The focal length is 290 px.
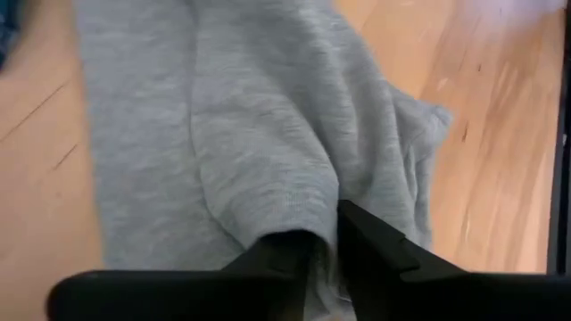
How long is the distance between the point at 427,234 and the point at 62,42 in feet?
0.53

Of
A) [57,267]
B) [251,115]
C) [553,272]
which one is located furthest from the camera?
[553,272]

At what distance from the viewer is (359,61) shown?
13.0 centimetres

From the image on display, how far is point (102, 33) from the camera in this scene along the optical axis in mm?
108

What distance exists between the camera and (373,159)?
119 millimetres

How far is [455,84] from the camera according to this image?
0.16m

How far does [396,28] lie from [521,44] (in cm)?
10.0

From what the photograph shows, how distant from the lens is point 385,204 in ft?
0.38

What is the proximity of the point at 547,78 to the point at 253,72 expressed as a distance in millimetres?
194

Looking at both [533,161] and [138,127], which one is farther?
[533,161]

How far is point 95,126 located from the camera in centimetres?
9.8

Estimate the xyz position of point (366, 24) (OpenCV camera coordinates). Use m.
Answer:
(0.041, -0.072, 0.149)

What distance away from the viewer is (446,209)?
132mm

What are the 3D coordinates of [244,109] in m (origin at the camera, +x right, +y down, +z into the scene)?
(-0.017, -0.021, 0.114)

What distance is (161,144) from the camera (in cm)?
10.3

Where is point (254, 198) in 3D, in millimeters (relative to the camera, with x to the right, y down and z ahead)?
(-11, 12, 96)

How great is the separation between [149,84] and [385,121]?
0.10 m

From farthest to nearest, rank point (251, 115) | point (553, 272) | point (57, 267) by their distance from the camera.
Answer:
point (553, 272) → point (251, 115) → point (57, 267)

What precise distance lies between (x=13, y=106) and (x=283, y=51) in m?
0.10

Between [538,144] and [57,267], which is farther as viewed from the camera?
[538,144]

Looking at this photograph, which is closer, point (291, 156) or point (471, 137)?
point (291, 156)

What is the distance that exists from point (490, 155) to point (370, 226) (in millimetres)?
113

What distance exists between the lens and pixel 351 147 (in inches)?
4.61
